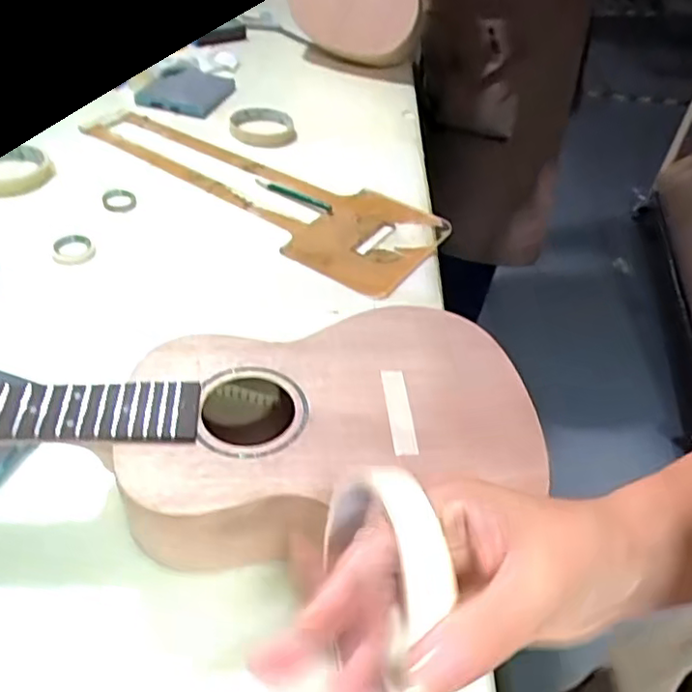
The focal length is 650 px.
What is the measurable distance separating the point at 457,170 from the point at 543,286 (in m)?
0.710

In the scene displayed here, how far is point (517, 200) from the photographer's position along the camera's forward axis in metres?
1.110

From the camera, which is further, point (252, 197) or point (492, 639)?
point (252, 197)

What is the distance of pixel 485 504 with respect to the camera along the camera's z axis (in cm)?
23.4

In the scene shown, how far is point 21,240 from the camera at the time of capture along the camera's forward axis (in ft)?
1.990

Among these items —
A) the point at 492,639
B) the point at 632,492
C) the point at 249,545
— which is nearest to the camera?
the point at 492,639

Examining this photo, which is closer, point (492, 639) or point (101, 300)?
point (492, 639)

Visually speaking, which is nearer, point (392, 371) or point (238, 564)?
point (238, 564)

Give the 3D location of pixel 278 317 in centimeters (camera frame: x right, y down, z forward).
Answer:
(-6.3, -2.7, 60.9)

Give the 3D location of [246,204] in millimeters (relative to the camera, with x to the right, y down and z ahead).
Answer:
(-108, -154, 708)

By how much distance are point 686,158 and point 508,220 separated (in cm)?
89.0

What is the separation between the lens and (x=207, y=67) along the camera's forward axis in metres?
0.939

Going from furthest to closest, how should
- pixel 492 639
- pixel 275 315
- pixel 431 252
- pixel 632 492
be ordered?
pixel 431 252, pixel 275 315, pixel 632 492, pixel 492 639

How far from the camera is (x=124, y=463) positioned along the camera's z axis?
37.9 centimetres

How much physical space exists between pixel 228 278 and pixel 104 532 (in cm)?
29.1

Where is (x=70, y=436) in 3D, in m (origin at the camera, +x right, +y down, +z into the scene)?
(-0.165, 0.054, 0.388)

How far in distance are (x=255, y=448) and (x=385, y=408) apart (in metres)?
0.091

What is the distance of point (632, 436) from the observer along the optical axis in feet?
4.616

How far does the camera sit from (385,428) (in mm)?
417

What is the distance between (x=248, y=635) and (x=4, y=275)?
0.407 meters

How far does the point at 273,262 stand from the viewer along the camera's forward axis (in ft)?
2.109

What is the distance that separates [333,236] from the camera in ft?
2.199

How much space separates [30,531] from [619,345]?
5.624ft
